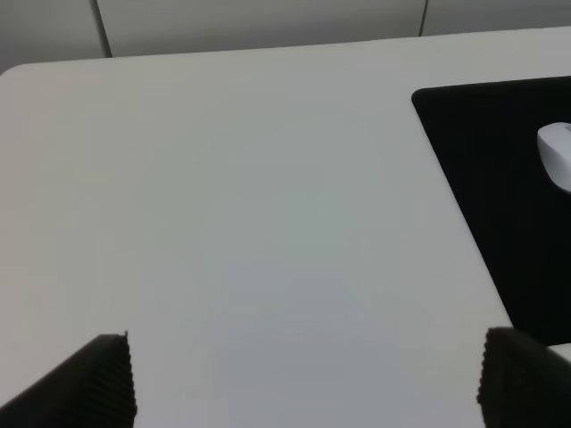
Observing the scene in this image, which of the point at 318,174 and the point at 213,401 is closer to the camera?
the point at 213,401

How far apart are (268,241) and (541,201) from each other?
236 mm

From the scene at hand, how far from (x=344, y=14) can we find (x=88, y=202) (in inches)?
14.92

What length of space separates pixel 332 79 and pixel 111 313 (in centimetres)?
31.9

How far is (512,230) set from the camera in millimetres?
440

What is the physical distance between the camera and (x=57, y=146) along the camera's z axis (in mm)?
467

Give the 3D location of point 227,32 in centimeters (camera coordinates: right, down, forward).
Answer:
(-7.1, -21.1, 62.2)

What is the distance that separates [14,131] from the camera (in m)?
0.48

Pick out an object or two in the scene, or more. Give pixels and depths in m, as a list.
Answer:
- mouse (555, 154): 0.477 m

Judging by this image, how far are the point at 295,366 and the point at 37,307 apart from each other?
0.593 ft

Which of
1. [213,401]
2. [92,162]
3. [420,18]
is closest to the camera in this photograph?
[213,401]

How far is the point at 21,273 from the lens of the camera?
389 millimetres

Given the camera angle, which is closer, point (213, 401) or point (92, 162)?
point (213, 401)

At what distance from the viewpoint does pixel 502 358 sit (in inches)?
4.34

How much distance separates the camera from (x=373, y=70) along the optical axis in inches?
22.32

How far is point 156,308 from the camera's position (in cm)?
37.7

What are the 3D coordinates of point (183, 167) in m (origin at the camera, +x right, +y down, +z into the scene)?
(-0.092, -0.043, 0.463)

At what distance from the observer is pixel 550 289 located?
1.334 feet
